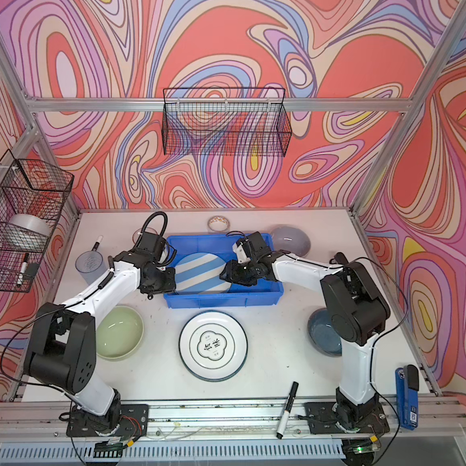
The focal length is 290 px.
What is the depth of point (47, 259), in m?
1.064
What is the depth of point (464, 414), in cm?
76.5
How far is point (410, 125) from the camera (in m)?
0.973
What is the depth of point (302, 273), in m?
0.644
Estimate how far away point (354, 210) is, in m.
1.282
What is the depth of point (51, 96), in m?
0.914
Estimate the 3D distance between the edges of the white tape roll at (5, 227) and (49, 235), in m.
0.099
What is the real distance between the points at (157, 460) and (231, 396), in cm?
23.2
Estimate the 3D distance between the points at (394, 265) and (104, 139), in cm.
111.7
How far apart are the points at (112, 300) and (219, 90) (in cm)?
73.0
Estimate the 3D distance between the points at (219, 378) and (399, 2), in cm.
108.9
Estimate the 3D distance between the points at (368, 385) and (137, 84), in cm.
99.8
